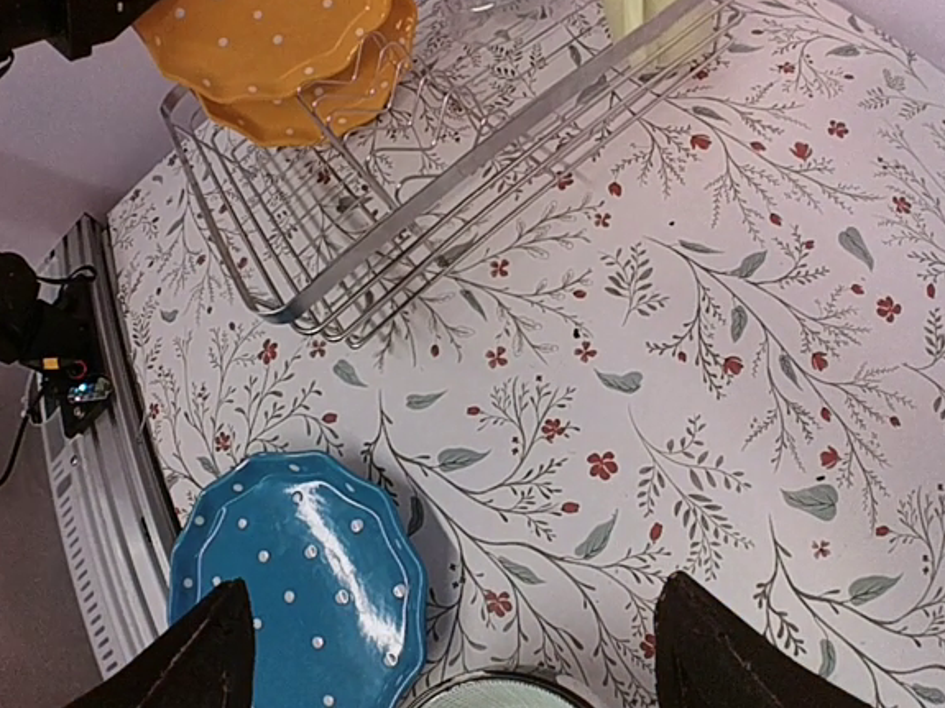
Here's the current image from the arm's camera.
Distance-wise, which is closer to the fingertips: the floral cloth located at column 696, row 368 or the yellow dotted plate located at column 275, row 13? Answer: floral cloth
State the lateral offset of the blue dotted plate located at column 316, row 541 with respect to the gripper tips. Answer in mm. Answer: left: 80
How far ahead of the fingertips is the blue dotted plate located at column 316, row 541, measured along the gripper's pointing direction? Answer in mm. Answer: 174
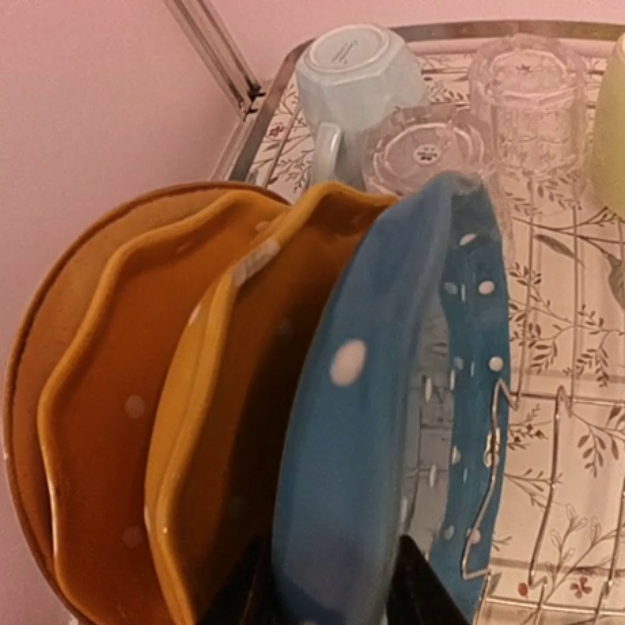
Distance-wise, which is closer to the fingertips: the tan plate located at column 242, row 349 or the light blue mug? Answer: tan plate
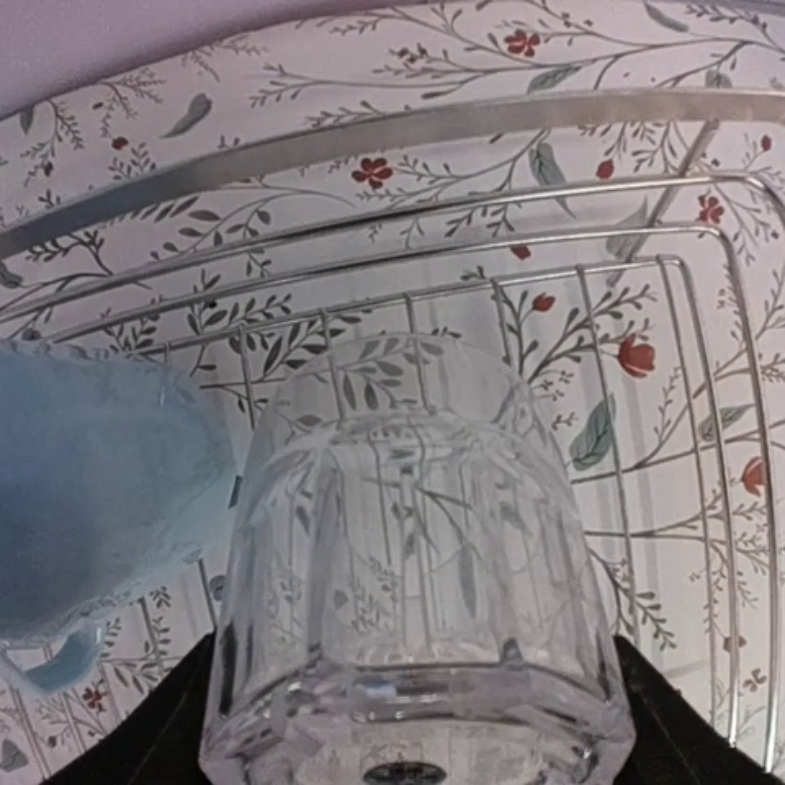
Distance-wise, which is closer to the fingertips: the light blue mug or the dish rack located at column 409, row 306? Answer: light blue mug
